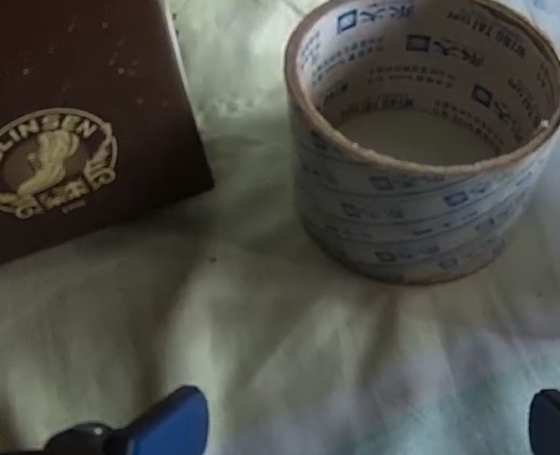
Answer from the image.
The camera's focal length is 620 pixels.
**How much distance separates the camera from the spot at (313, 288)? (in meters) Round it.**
That's 0.20 meters.

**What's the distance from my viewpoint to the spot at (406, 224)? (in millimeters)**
169 millimeters or so.

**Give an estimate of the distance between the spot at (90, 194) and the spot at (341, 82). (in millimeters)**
Roughly 95 millimeters in a straight line.

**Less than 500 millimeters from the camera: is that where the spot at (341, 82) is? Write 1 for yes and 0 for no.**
1

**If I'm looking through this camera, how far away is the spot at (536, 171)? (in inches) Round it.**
I'd say 6 inches.

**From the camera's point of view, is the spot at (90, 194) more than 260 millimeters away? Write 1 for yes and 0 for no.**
0

